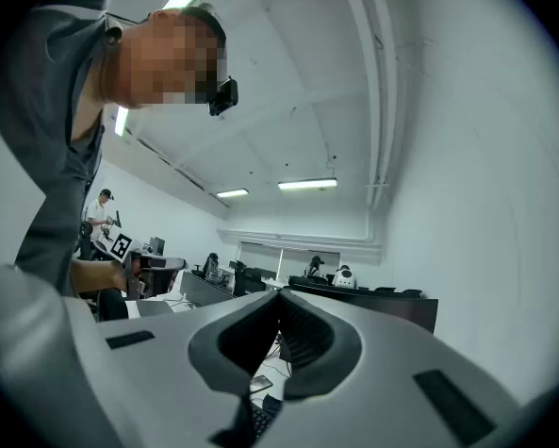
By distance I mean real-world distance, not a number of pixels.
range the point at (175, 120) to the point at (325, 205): 12 ft
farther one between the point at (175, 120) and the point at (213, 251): the point at (213, 251)
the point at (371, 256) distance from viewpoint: 9 ft
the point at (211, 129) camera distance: 7 ft
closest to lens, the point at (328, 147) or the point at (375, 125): the point at (375, 125)
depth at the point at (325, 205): 11 ft
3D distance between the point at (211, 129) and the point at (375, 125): 9 ft
